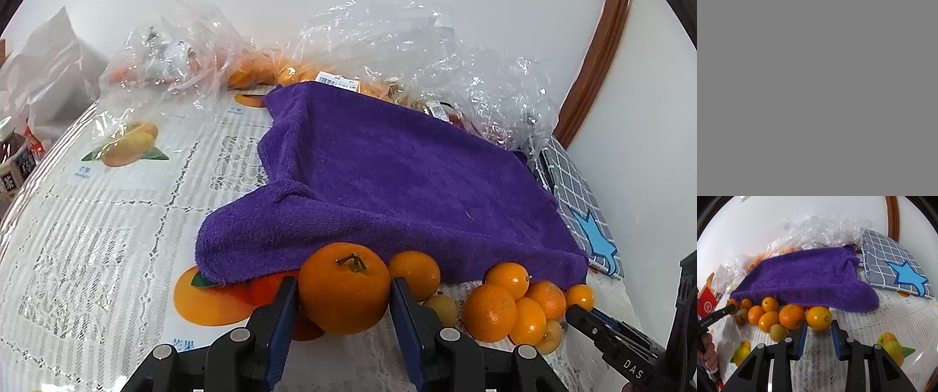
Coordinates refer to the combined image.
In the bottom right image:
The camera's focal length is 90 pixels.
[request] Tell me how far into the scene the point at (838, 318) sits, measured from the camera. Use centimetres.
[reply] Along the camera's viewing axis, the point at (838, 318) is 14.2 centimetres out.
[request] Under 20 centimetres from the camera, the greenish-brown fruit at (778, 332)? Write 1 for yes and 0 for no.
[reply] 1
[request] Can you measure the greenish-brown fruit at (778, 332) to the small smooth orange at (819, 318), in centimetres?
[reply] The 3D distance between the greenish-brown fruit at (778, 332) and the small smooth orange at (819, 318) comes to 6.2 centimetres.
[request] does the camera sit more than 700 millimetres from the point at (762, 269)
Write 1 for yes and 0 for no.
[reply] 0
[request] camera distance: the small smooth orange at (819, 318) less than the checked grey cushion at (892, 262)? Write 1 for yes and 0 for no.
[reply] 1
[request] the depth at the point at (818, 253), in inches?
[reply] Seen from the camera, the point at (818, 253) lies at a depth of 11.3 inches.
